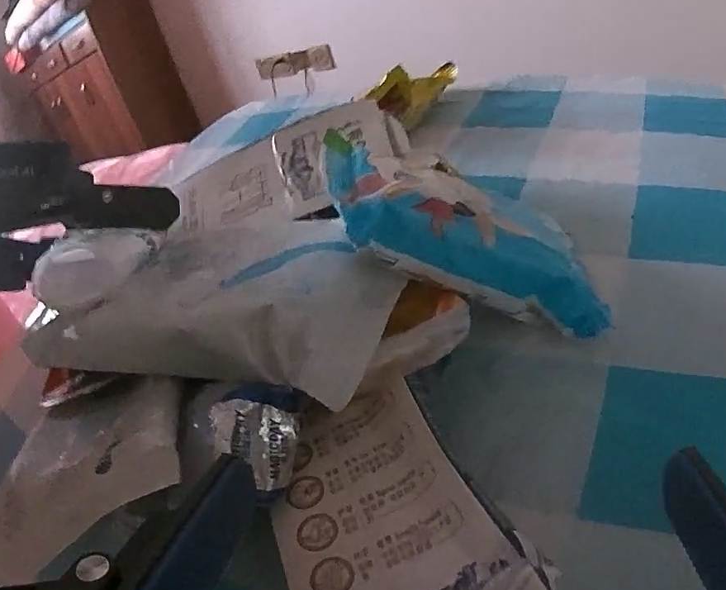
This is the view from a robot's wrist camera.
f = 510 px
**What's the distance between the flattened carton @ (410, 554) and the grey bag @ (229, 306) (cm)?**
9.0

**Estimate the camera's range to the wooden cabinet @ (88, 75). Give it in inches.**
69.1

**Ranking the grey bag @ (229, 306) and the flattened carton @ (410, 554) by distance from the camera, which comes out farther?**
grey bag

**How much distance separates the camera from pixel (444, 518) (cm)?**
11.1

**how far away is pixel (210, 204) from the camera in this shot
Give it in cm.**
24.7

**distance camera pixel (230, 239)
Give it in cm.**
18.9

